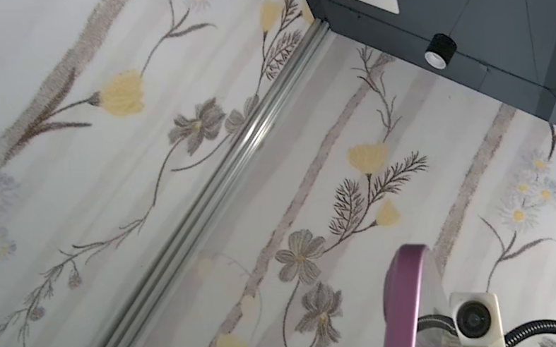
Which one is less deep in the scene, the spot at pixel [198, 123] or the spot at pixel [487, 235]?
Should be the spot at pixel [487, 235].
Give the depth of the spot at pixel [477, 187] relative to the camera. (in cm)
80.8cm from the camera.
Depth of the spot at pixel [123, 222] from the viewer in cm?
Around 87.0cm.
